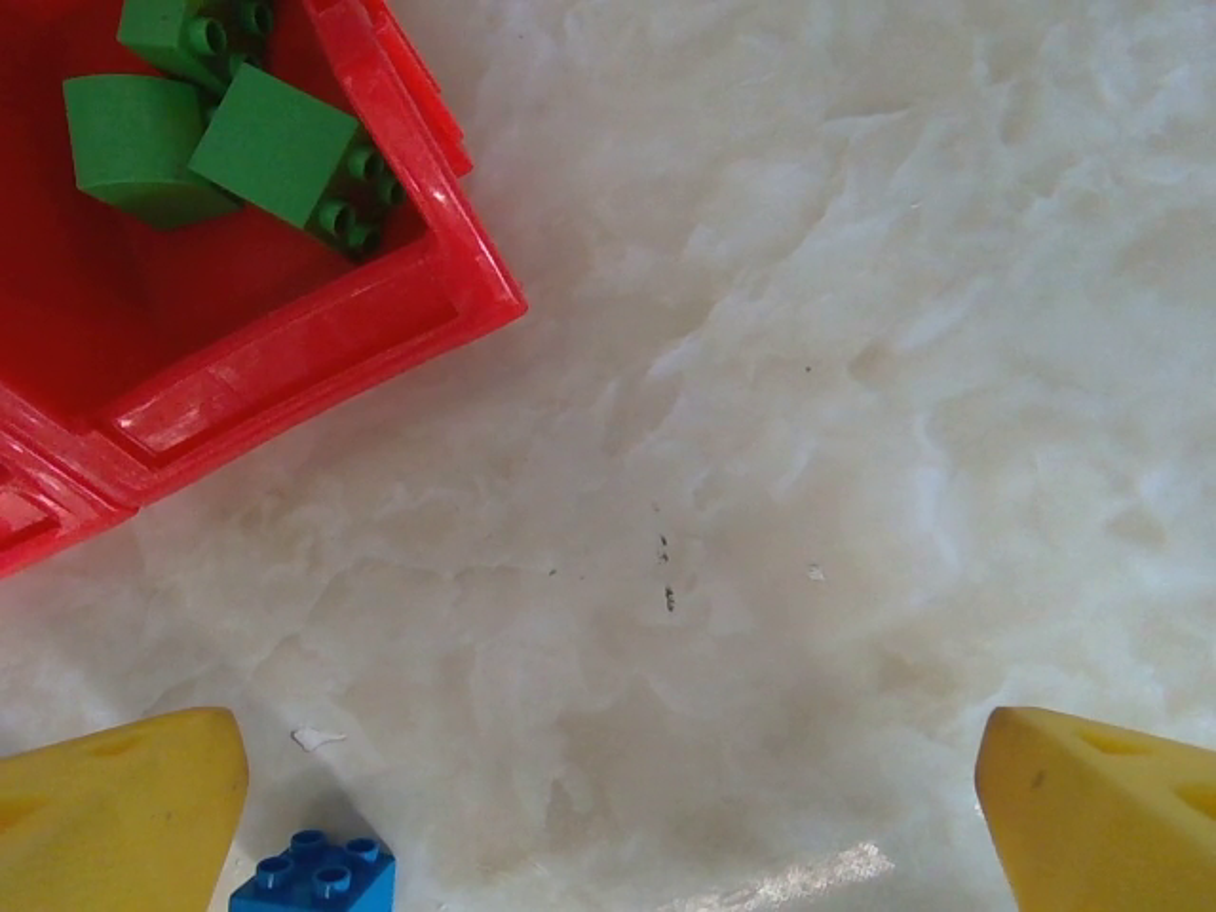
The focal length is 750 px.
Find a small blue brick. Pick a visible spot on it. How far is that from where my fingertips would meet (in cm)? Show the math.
Where the fingertips would meet: at (613, 746), depth ≈ 9.3 cm
Small blue brick: at (314, 874), depth ≈ 19.2 cm
Ahead = object depth - fingertip depth = 19.2 - 9.3 = 9.9 cm
Right of the fingertips ≈ -7.7 cm
Down from the fingertips ≈ 7.1 cm
Total distance = √(ahead² + right² + down²) = √(9.9² + (-7.7)² + 7.1²) = 14.4 cm
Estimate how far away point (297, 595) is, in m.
0.22
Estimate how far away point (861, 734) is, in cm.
19.7
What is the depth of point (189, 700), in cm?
22.6
